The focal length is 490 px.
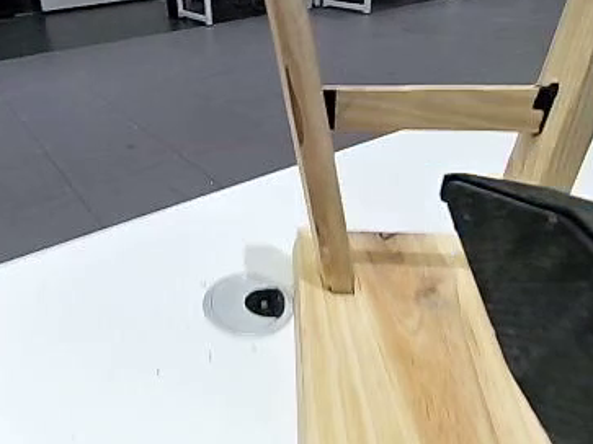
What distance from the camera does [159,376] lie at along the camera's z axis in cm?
29.9

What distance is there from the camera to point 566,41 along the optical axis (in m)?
0.27

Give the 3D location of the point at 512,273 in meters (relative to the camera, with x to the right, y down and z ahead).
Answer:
(0.033, 0.008, 0.081)

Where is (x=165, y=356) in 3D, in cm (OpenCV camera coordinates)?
(-8.3, 8.5, 31.2)

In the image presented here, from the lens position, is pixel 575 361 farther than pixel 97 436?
No

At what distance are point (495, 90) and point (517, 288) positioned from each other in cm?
23.0

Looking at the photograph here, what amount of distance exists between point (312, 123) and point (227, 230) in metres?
0.18

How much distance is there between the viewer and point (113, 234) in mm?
424

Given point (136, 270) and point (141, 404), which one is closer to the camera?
point (141, 404)

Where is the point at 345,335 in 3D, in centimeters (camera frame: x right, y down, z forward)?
(2.7, 6.4, 29.2)

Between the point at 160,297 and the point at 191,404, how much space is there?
0.10 m

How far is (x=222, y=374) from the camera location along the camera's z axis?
0.30 meters

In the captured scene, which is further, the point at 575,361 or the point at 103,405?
the point at 103,405

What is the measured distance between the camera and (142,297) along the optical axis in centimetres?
35.8

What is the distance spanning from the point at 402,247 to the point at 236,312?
0.13 meters

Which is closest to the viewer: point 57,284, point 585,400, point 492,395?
point 585,400

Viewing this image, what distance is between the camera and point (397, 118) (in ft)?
0.97

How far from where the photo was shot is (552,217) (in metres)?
0.07

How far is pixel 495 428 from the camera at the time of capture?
24.5cm

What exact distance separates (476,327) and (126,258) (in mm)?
260

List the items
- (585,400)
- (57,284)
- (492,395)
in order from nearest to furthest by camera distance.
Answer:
(585,400)
(492,395)
(57,284)

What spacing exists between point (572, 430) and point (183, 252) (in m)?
0.36

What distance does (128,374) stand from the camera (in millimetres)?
299
